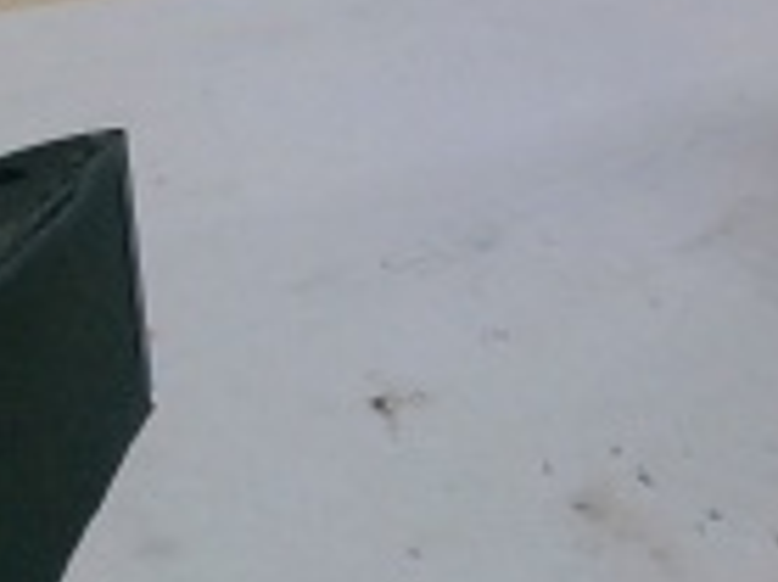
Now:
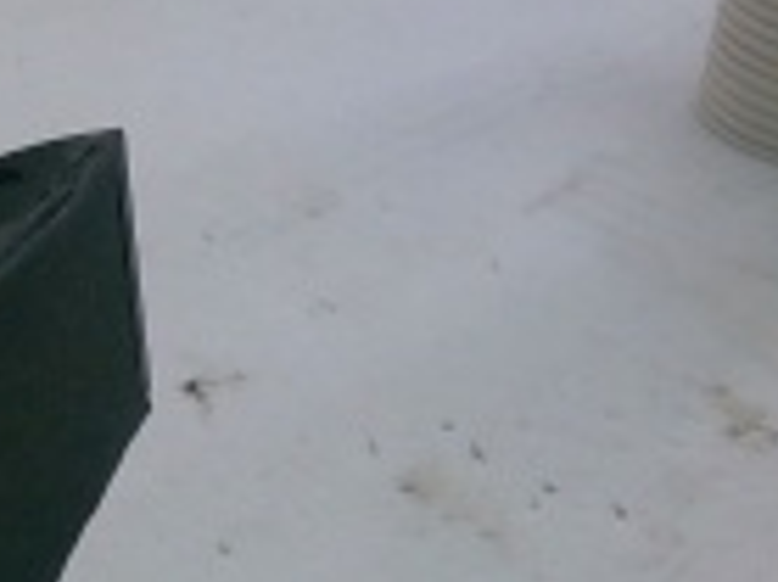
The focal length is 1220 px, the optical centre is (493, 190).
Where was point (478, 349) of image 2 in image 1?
[642, 380]
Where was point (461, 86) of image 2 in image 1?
[616, 129]
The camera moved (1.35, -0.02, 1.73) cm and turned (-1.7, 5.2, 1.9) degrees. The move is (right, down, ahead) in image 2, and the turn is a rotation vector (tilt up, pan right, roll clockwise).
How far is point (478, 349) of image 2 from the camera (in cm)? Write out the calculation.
Match in image 1: (642, 380)
Lens distortion: small
Without the rotation = (642, 380) rotated by (1.7, -5.2, -1.9) degrees = (536, 339)
Shift in x = 536 - 478 = 58 px
Pixels from centre = 536 - 493 = 43 px
Depth = (focal length * move right - pixels from centre * move ahead) / shift = (1220 * 1.35 - 43 * 1.73) / 58 = (1647 - 74.39) / 58 = 1572.61 / 58 = 27.1 cm
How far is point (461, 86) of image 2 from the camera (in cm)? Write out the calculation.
Match in image 1: (616, 129)
Lens distortion: small
Without the rotation = (616, 129) rotated by (1.7, -5.2, -1.9) degrees = (502, 91)
Shift in x = 502 - 461 = 41 px
Pixels from centre = 502 - 493 = 9 px
Depth = (focal length * move right - pixels from centre * move ahead) / shift = (1220 * 1.35 - 9 * 1.73) / 41 = (1647 - 15.57) / 41 = 1631.43 / 41 = 39.8 cm
